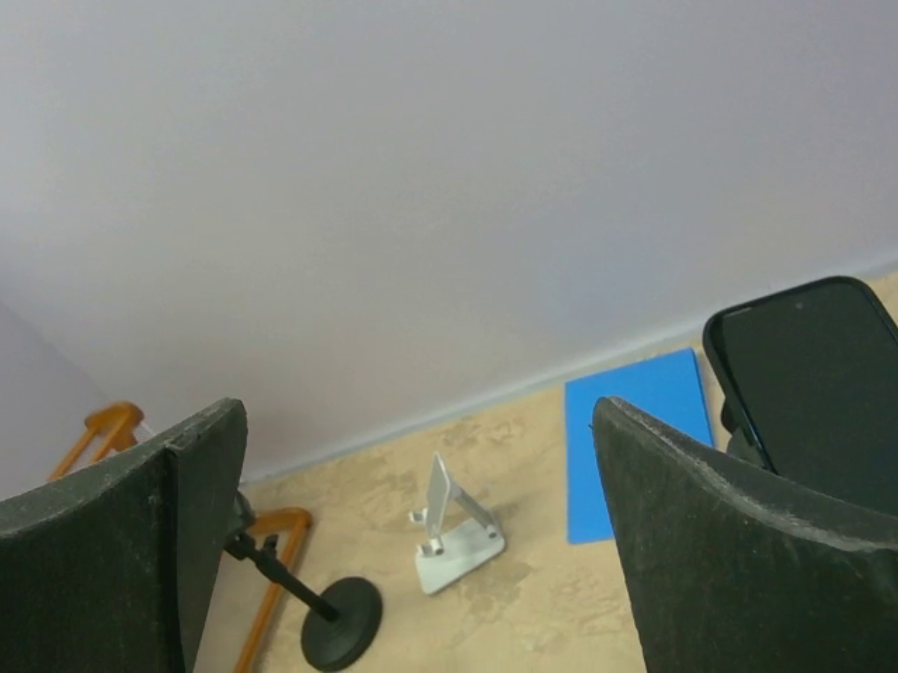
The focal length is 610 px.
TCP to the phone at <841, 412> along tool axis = 0.055 m
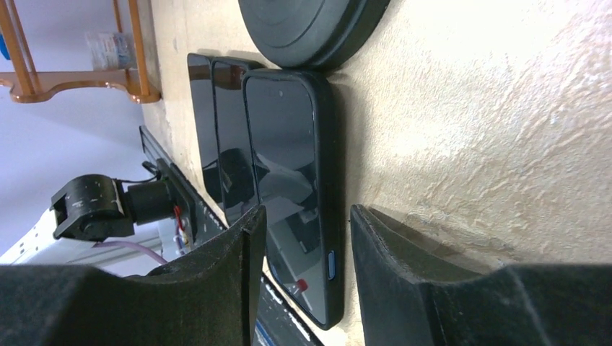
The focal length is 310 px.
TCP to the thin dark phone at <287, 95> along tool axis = 0.042 m
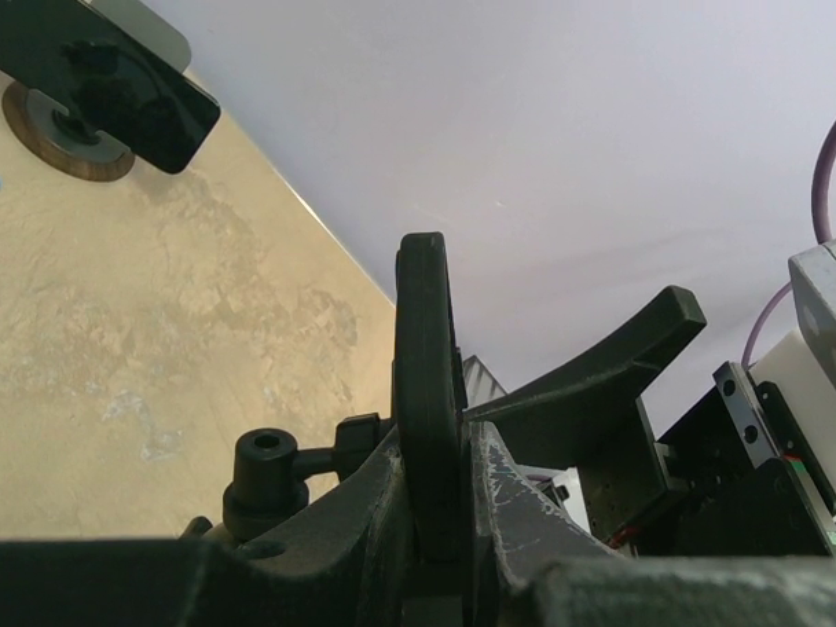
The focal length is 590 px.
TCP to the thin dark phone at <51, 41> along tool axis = 0.331 m
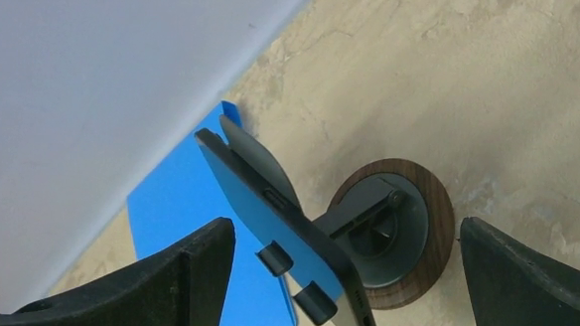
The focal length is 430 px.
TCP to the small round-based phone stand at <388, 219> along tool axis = 0.062 m
